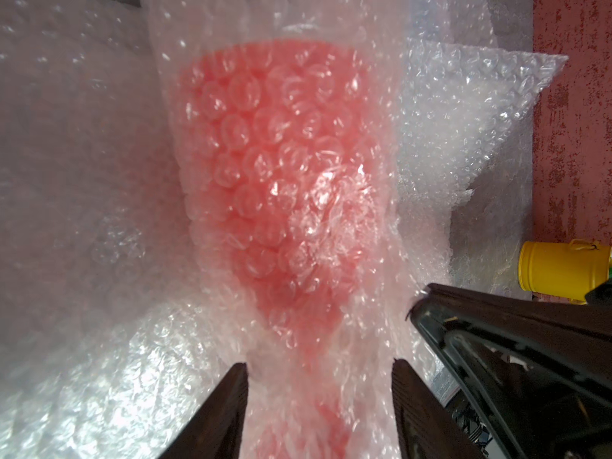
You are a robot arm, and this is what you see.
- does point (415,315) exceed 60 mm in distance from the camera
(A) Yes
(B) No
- A
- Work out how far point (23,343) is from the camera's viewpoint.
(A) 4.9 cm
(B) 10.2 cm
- B
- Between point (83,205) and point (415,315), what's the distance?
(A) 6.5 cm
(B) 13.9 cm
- B
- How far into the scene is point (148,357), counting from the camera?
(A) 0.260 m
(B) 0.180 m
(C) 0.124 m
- C
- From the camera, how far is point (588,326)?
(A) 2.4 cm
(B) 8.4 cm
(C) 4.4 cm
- B
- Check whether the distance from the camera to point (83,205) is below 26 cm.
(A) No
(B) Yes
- B
